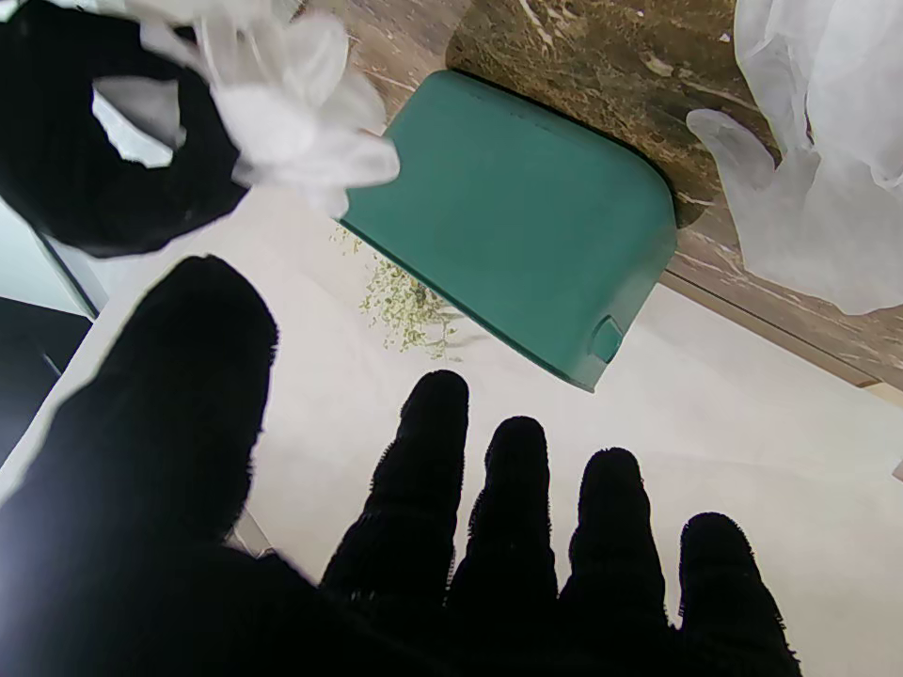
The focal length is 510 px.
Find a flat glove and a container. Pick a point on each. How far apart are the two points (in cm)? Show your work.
Flat glove: pixel (867, 179), depth ≈ 18.6 cm
Container: pixel (511, 215), depth ≈ 34.1 cm
Offset across the image ≈ 12.1 cm
Depth offset = 34.1 - 18.6 = 15.5 cm
Total distance = √(offset across the image² + depth offset²) = √(12.1² + 15.5²) = 19.7 cm
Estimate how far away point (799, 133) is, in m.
0.205
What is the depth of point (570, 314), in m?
0.329
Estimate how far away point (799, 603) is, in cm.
49.2
